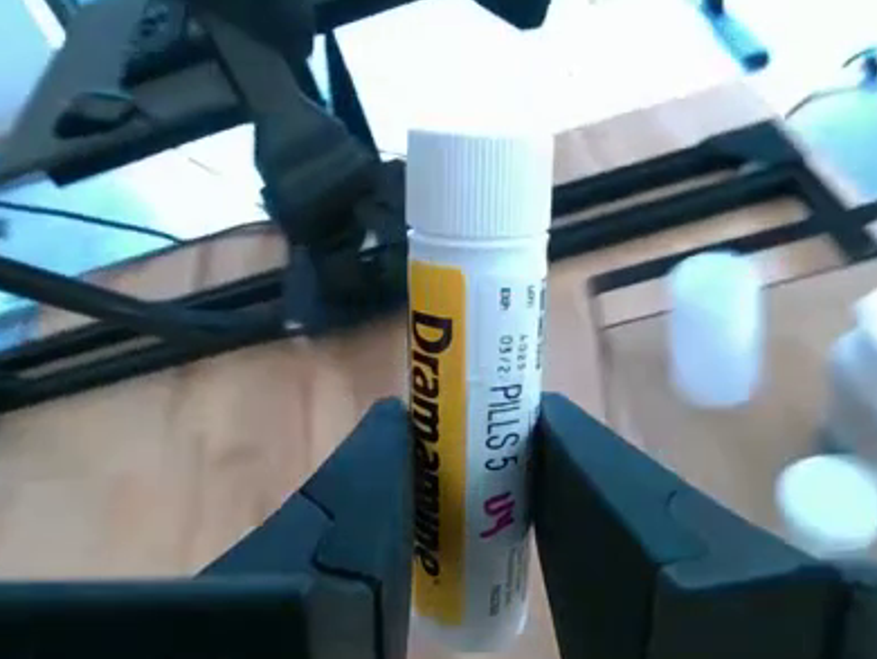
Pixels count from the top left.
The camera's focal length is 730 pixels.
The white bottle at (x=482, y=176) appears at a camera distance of 8.5 centimeters.
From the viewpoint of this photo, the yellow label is 8.9 centimeters away.
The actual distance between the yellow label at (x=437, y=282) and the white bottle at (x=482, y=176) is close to 1.4 centimeters.
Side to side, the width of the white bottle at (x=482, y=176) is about 1.7 centimeters.
